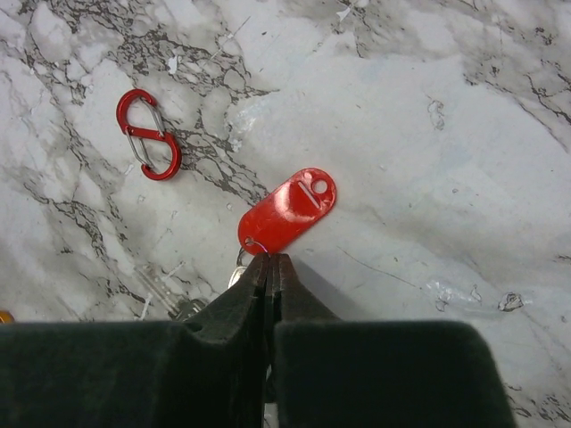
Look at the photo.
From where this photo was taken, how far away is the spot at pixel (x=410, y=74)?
~14.6 cm

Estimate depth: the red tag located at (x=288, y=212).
~15.3 cm

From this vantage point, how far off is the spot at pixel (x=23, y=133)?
~19.7 cm

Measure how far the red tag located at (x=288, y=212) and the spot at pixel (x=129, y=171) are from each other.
~8.7 cm

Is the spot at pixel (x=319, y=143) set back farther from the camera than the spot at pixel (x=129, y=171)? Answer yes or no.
no

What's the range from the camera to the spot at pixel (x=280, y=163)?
~15.8 cm

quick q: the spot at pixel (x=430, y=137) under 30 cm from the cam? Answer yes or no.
yes

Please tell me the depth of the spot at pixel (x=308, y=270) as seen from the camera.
~15.3 cm

